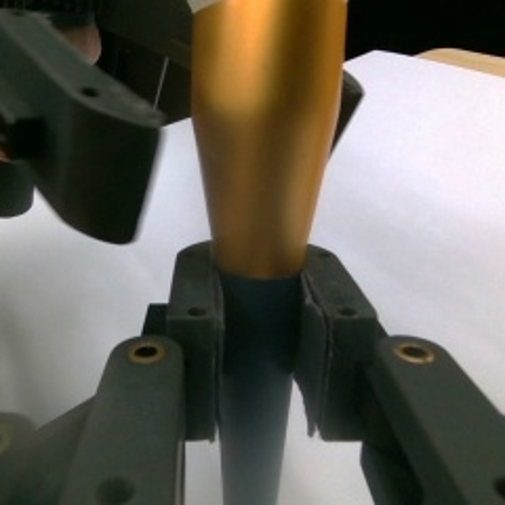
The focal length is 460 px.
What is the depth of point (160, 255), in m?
0.303
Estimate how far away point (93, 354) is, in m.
0.245
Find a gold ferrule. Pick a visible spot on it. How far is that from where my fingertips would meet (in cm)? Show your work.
Where the fingertips would meet: pixel (247, 277), depth ~ 11.2 cm
Gold ferrule: pixel (266, 66), depth ~ 6.2 cm
Ahead = object depth - fingertip depth = 6.2 - 11.2 = -5.0 cm
Right of the fingertips ~ -0.1 cm
Down from the fingertips ~ -3.2 cm
Total distance = sqrt(ahead**2 + right**2 + down**2) = sqrt((-5.0)**2 + (-0.1)**2 + (-3.2)**2) = 5.9 cm
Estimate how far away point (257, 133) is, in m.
0.066
